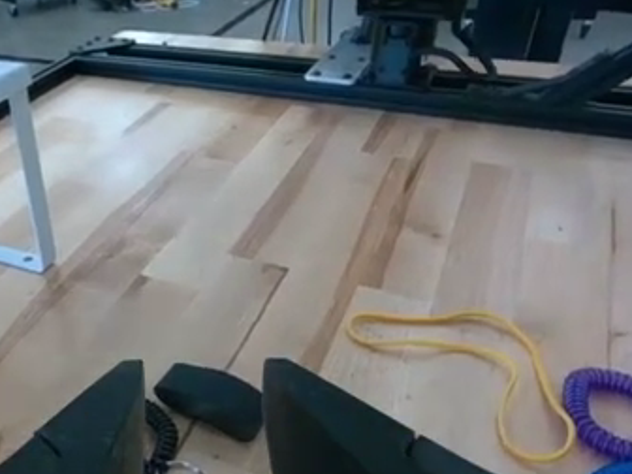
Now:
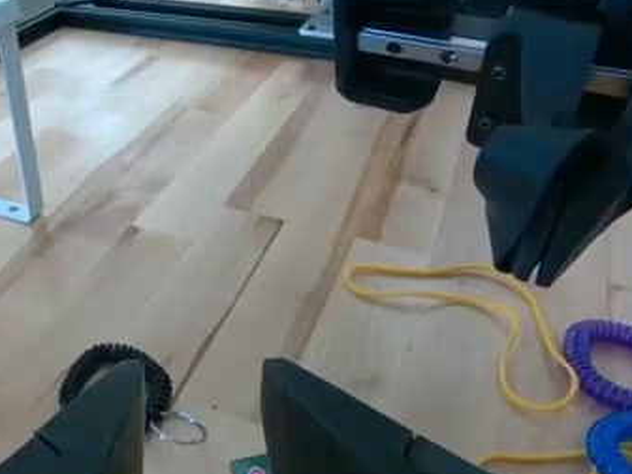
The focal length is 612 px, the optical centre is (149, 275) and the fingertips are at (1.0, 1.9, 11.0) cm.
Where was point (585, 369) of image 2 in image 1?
[583, 419]
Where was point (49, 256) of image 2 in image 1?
[61, 306]
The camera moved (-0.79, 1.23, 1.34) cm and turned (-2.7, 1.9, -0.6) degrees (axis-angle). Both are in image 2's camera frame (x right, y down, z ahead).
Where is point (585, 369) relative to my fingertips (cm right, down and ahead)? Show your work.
Same point in image 1: (583, 419)
Lens distortion: small
Without the rotation = (583, 419) rotated by (2.7, -1.9, 0.6) degrees = (548, 390)
Shift in x = 548 - 585 = -37 px
Pixels from centre = 548 - 149 = 399 px
Depth = (focal length * move right - pixels from centre * move ahead) / shift = (612 * (-0.79) - 399 * 1.34) / (-37) = (-483.48 - 534.66) / (-37) = -1018.14 / (-37) = 27.5 cm
Right of the camera ~ 19.8 cm
Down from the camera ~ 4.3 cm
Offset = (right, down, depth) - fingertips = (19.8, 4.3, 27.5) - (1.0, 1.9, 11.0) = (18.8, 2.4, 16.5) cm
Between the fingers? no
